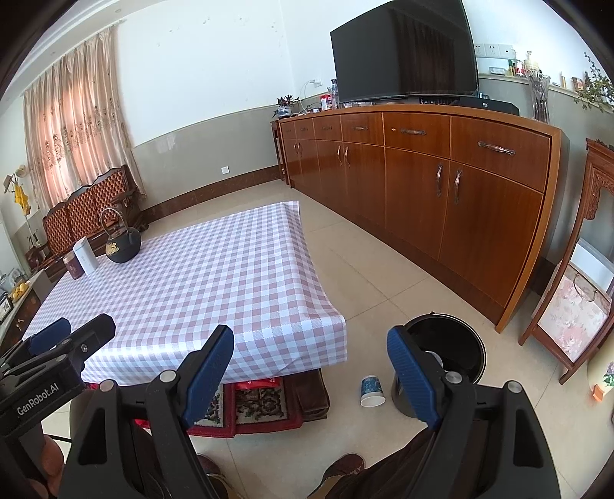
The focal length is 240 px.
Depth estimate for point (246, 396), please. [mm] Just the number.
578
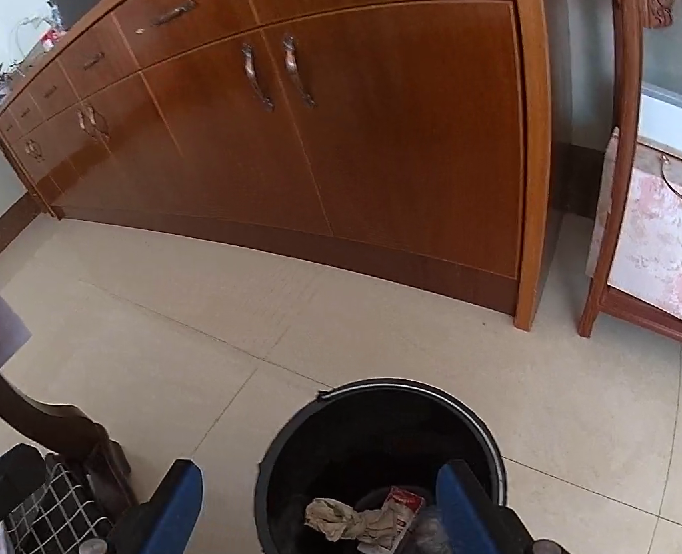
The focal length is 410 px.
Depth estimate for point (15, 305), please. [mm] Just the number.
1371
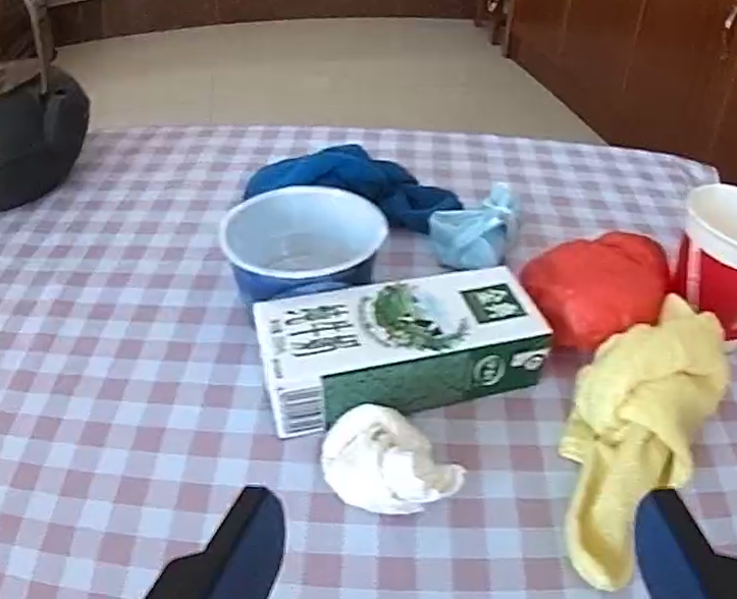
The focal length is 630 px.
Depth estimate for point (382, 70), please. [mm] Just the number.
1987
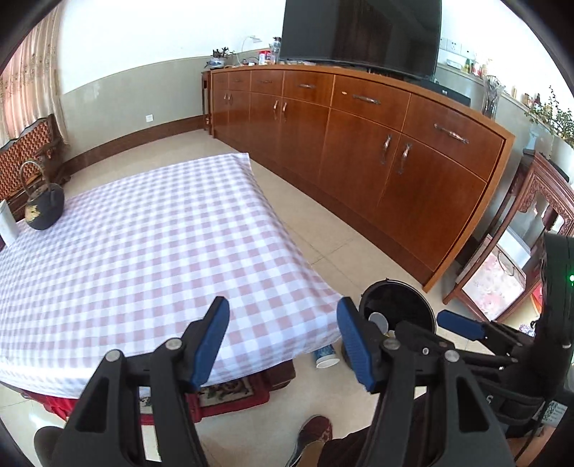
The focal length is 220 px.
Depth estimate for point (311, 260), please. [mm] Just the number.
929
